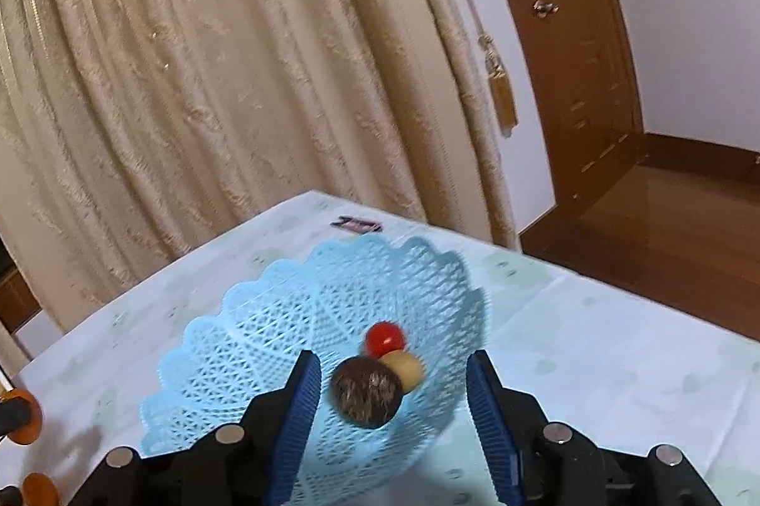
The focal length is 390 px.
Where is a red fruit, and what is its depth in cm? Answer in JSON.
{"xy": [385, 335], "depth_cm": 23.0}
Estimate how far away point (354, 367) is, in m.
0.17
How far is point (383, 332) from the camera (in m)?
0.23
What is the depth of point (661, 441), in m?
0.13
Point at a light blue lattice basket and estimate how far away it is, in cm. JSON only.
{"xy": [319, 304], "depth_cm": 29.2}
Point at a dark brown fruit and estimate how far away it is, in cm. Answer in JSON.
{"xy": [368, 392], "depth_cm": 16.0}
